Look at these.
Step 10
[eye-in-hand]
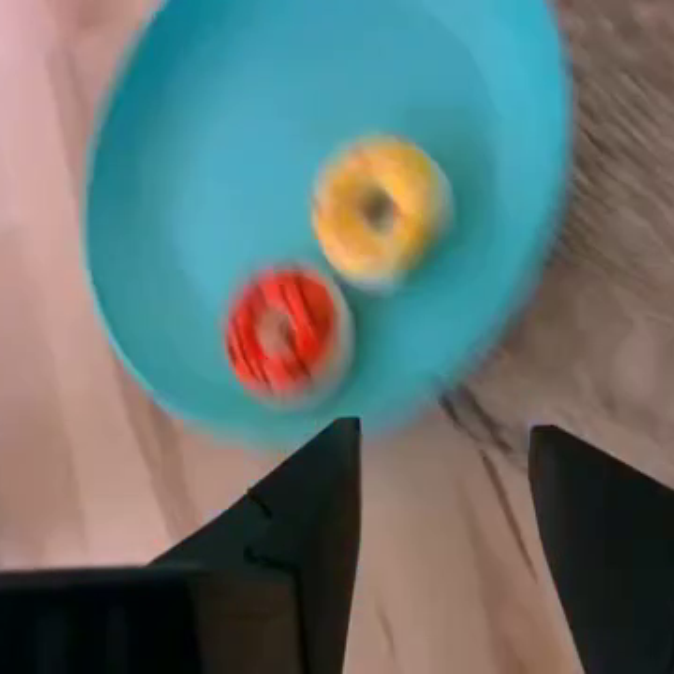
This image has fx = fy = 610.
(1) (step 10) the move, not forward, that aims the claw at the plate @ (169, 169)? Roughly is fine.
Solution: Centering the claw on the plate @ (169, 169) means moving it 105 mm to the left and 38 mm up.
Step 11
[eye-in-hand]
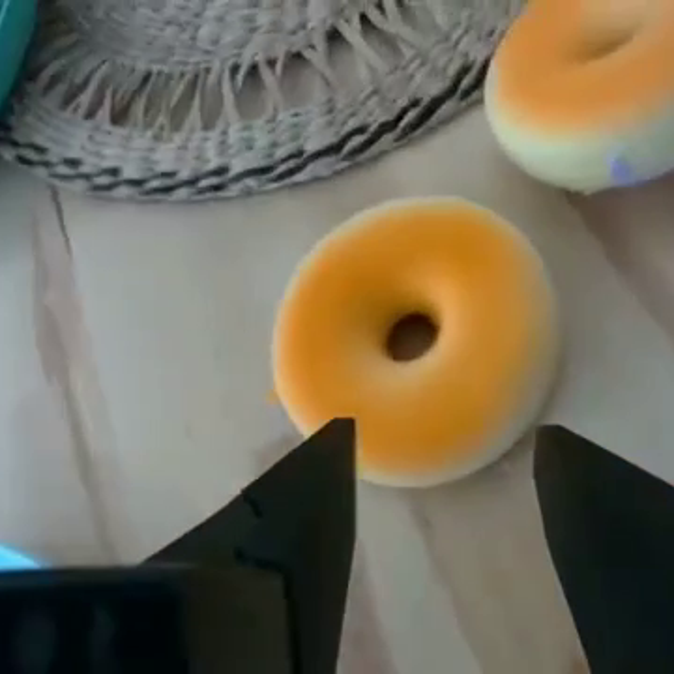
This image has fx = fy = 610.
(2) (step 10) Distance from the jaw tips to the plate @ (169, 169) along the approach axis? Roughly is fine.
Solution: Moving straight along its axis, the tool tip reaches the level of the plate @ (169, 169) after 161 mm.
